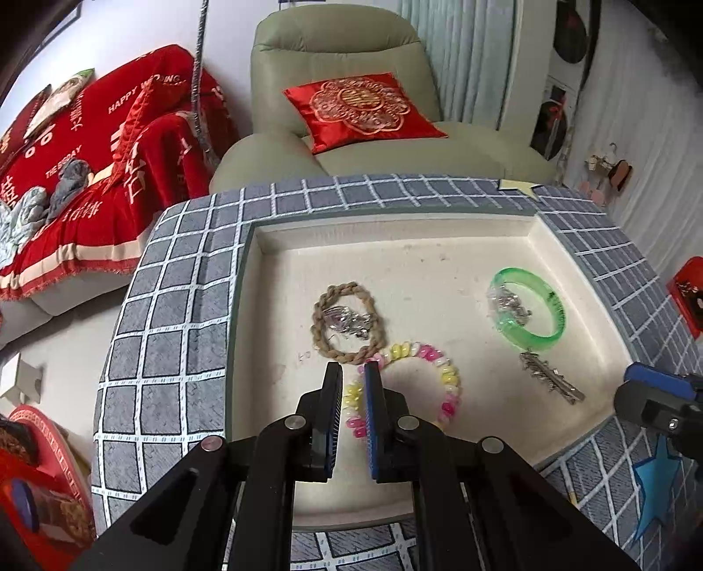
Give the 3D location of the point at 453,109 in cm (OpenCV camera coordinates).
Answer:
(44.1, -85.3, 93.2)

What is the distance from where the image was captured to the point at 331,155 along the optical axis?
0.622 m

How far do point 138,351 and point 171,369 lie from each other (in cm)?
3.9

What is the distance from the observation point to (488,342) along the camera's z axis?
17.4 cm

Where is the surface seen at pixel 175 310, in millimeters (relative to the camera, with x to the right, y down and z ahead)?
(-146, 8, 187)

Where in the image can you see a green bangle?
(527, 308)

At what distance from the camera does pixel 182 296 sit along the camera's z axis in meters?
0.197

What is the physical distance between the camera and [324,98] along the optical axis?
0.663 metres

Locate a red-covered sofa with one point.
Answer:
(99, 196)

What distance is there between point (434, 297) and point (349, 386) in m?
0.094

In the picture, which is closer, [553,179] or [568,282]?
[568,282]

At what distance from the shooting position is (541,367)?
15.5 centimetres

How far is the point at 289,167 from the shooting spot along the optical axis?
1.631 feet

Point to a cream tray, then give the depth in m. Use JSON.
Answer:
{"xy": [273, 308], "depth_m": 0.190}

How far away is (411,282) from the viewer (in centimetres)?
20.8

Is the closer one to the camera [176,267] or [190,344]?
[190,344]

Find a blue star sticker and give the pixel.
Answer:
(659, 488)

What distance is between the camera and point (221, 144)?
2.953 ft

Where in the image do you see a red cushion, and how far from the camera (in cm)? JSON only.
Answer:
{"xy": [360, 110], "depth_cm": 65.1}

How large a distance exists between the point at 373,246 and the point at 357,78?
856 millimetres

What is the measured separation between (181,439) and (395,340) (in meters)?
0.157

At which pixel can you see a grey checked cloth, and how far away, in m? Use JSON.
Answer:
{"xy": [176, 308], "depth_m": 0.189}
